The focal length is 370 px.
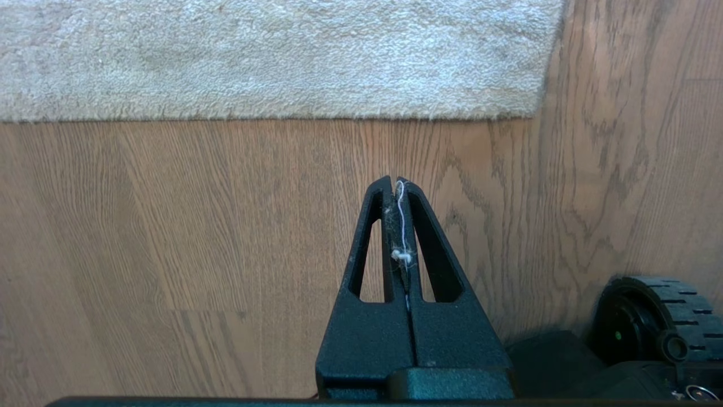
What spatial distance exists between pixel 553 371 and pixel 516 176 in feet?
0.760

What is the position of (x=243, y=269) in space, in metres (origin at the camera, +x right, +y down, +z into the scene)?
(-0.167, 0.082, 0.518)

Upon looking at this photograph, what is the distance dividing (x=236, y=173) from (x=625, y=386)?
45.6 centimetres

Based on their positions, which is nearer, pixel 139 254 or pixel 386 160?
pixel 386 160

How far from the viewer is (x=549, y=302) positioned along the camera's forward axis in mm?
523

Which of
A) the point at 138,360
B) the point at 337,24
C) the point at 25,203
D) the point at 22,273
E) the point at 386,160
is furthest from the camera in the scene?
the point at 138,360

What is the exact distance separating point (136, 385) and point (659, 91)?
2.821 feet

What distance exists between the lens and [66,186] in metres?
0.480

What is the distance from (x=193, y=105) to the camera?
418mm

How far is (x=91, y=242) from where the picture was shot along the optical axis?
514mm

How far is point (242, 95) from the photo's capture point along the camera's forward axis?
1.348 feet

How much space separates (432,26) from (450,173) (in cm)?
16.6

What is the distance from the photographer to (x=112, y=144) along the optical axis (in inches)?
17.82

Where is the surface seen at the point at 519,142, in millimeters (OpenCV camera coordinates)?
(186, -80, 432)

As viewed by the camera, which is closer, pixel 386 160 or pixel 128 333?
pixel 386 160

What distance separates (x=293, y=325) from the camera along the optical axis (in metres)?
0.557

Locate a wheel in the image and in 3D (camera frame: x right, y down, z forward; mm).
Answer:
(650, 316), at (329, 120, 417)

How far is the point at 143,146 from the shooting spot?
0.451m
